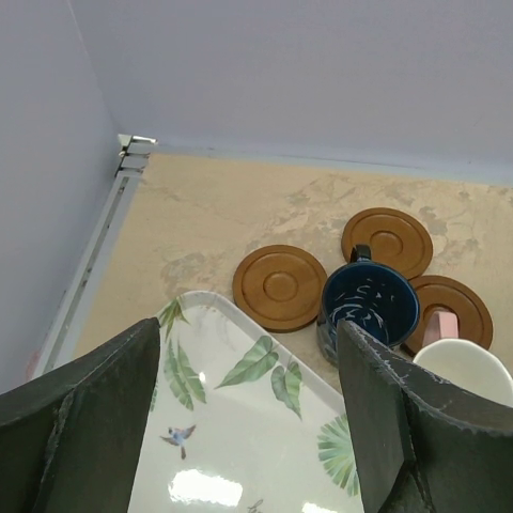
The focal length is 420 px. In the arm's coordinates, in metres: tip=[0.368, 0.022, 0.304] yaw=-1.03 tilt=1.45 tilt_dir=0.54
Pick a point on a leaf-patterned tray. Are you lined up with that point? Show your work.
Leaf-patterned tray: pixel (247, 435)
Where the gripper would land, going straight down: (260, 461)
Offset right in the image ~ -0.013 m
Offset up in the image ~ 0.023 m
Image right, in the arm's axes = (cos(yaw), sin(yaw)) = (cos(-1.03), sin(-1.03)) = (0.515, -0.857)
Image up, in the arm's axes = (-sin(yaw), cos(yaw)) = (0.857, 0.515)
Move = offset right * image right + offset up * image up = -0.013 * (0.515, -0.857) + 0.023 * (0.857, 0.515) = (0.013, 0.023) m
Goal = tip + move = (0.368, 0.022) + (0.013, 0.023) = (0.381, 0.045) m
Length of the move = sqrt(0.013**2 + 0.023**2) = 0.026 m
Lined up (within 0.02 m)? 0.026 >= 0.02, so no
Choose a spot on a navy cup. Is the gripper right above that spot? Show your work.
Navy cup: pixel (366, 293)
Where the gripper would land, going straight down: (260, 461)
Offset right in the image ~ 0.106 m
Offset up in the image ~ 0.147 m
Image right, in the arm's axes = (cos(yaw), sin(yaw)) = (cos(-1.03), sin(-1.03)) = (0.515, -0.857)
Image up, in the arm's axes = (-sin(yaw), cos(yaw)) = (0.857, 0.515)
Move = offset right * image right + offset up * image up = 0.106 * (0.515, -0.857) + 0.147 * (0.857, 0.515) = (0.181, -0.015) m
Goal = tip + move = (0.368, 0.022) + (0.181, -0.015) = (0.549, 0.007) m
Length of the move = sqrt(0.181**2 + (-0.015)**2) = 0.182 m
Lined up (within 0.02 m)? 0.182 >= 0.02, so no
